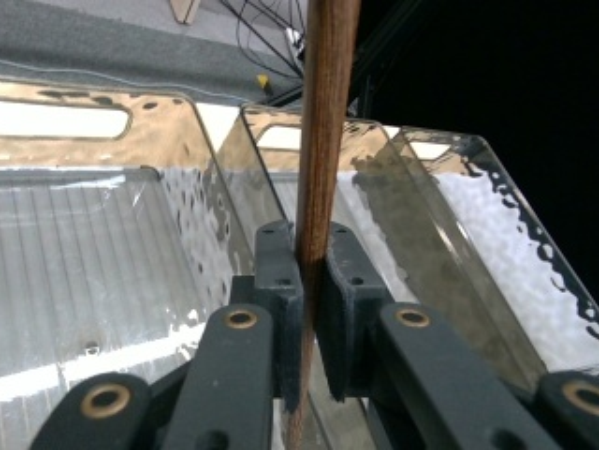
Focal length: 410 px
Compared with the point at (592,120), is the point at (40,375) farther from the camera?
no
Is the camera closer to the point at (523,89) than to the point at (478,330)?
no
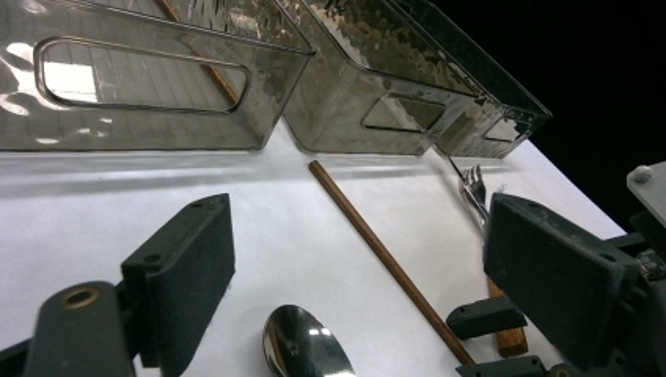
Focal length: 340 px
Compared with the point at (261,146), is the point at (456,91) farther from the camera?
yes
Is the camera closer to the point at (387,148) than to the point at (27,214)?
no
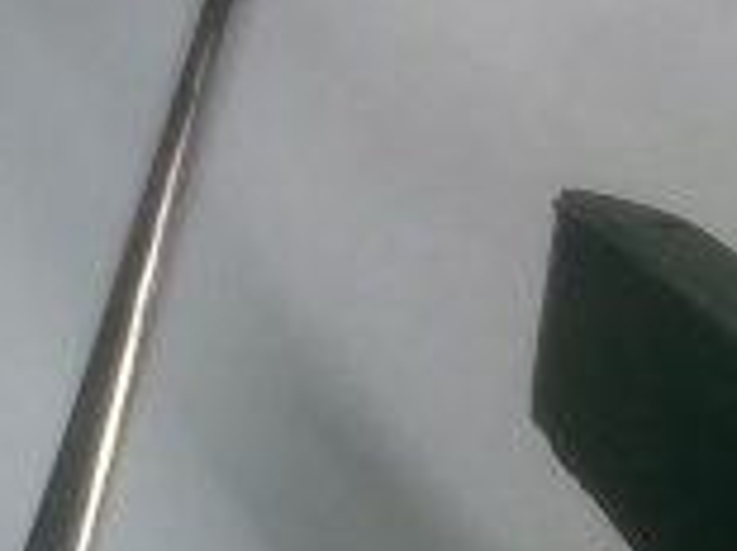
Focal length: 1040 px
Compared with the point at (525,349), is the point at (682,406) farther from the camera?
no
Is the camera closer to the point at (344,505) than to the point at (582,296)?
no
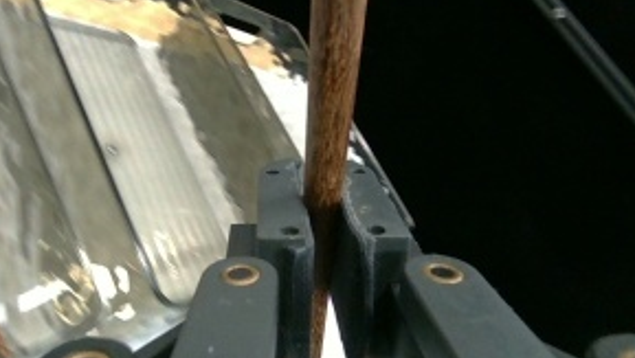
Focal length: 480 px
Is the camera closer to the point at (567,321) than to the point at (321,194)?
no
